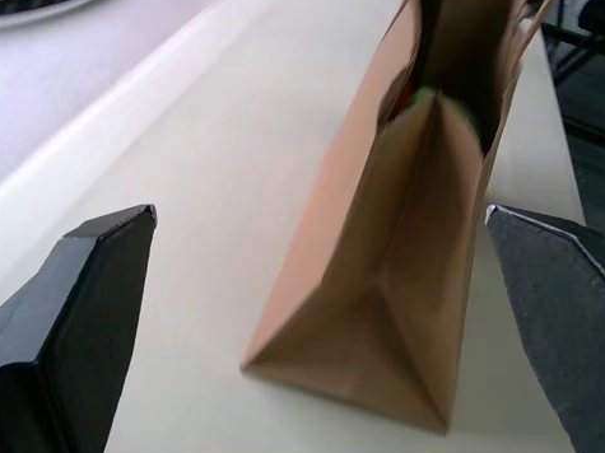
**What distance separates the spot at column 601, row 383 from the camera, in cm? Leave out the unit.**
7.3

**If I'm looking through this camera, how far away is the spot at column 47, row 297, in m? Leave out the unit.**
0.066

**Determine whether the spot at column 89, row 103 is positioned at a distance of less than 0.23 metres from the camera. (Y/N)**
N

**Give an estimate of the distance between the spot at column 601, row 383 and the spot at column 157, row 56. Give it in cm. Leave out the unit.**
44.8

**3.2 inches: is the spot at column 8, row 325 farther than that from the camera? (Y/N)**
N

